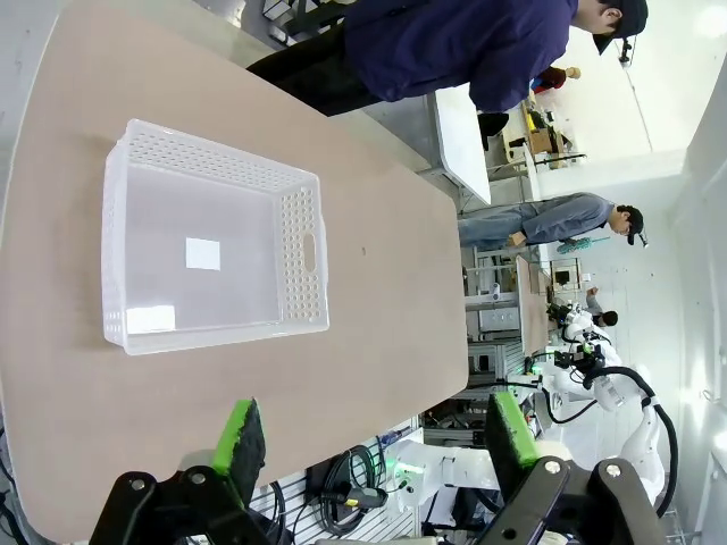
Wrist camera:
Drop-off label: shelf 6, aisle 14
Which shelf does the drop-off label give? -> Shelf 6
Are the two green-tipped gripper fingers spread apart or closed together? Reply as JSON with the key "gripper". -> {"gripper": "spread apart"}
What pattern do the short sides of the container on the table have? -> They are covered in rows of small holes.
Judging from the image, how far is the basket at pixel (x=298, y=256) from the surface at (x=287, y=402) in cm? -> Roughly 20.5 centimeters
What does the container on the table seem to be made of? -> Translucent white plastic
